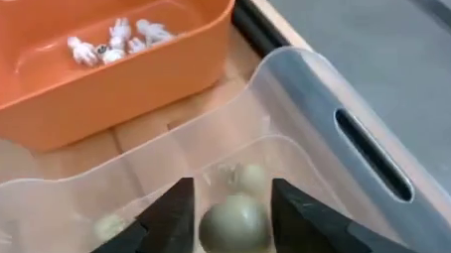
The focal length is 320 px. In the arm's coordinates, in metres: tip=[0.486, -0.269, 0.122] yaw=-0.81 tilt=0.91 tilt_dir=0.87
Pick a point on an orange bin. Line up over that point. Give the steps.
Orange bin: at (39, 99)
Going straight down, the gripper lands at: (238, 197)
Gap right in the image ≈ -0.115 m
Gap up in the image ≈ 0.078 m
Image right, in the arm's axes = (cos(yaw), sin(yaw)) = (cos(-0.81), sin(-0.81)) = (0.689, -0.724)
Image up, in the arm's axes = (-sin(yaw), cos(yaw)) = (0.724, 0.689)
Move = gap right × image right + gap up × image up = -0.115 × (0.689, -0.724) + 0.078 × (0.724, 0.689) = (-0.023, 0.137) m
Target = tip + move = (0.486, -0.269) + (-0.023, 0.137) = (0.463, -0.132) m
Length of the move = √((-0.023)² + 0.137²) = 0.139 m
Lined up before moving (within 0.02 m)? 0.139 ≥ 0.02, so no
